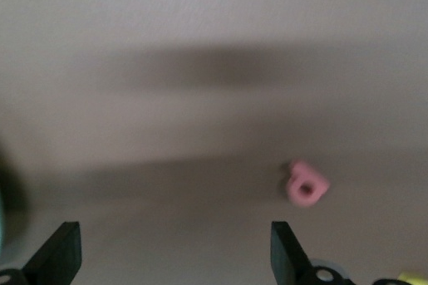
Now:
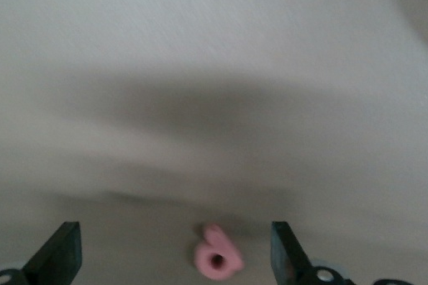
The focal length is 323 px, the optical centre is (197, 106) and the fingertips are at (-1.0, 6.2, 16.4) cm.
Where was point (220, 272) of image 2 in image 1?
[311, 198]
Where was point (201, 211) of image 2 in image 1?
[284, 151]
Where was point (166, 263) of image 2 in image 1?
[263, 203]
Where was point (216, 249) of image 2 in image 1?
[303, 180]
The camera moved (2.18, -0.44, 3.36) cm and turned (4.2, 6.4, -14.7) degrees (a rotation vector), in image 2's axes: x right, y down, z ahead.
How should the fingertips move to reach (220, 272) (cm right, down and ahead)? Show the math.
Same point in image 1: (311, 198)
Lens distortion: small
Without the rotation = (311, 198) rotated by (-4.2, -6.4, 14.7) degrees = (245, 243)
Shift in y = 243 − 272 = -29 px
Pixels from centre = 243 − 106 = 137 px
Depth = (focal length × move down − pixels from centre × move ahead) / shift = (323 × (-0.44) − 137 × 3.36) / (-29) = (-142.12 − 460.32) / (-29) = -602.44 / (-29) = 20.8 cm
Right of the camera = (x − centre x) × depth / focal length = (220 − 197) × 20.8 / 323 = 1.5 cm
Down from the camera = (y − centre y) × depth / focal length = (272 − 106) × 20.8 / 323 = 10.7 cm
From the fingertips = (right, down, depth) − fingertips = (1.5, 10.7, 20.8) − (-1.0, 6.2, 16.4) = (2.5, 4.5, 4.4) cm
Between the fingers? no
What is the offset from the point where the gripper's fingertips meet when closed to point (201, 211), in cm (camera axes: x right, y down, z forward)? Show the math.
Same point in image 1: (284, 151)
Lens distortion: small
Without the rotation = (284, 151) rotated by (-4.2, -6.4, 14.7) degrees = (231, 190)
Shift in x = 231 − 201 = 30 px
Pixels from centre = 231 − 197 = 34 px
Depth = (focal length × move right − pixels from centre × move ahead) / shift = (323 × 2.18 − 34 × 3.36) / 30 = (704.14 − 114.24) / 30 = 589.9 / 30 = 19.7 cm
Right of the camera = (x − centre x) × depth / focal length = (201 − 197) × 19.7 / 323 = 0.2 cm
Down from the camera = (y − centre y) × depth / focal length = (211 − 106) × 19.7 / 323 = 6.4 cm
From the fingertips = (right, down, depth) − fingertips = (0.2, 6.4, 19.7) − (-1.0, 6.2, 16.4) = (1.2, 0.2, 3.3) cm
Between the fingers? no
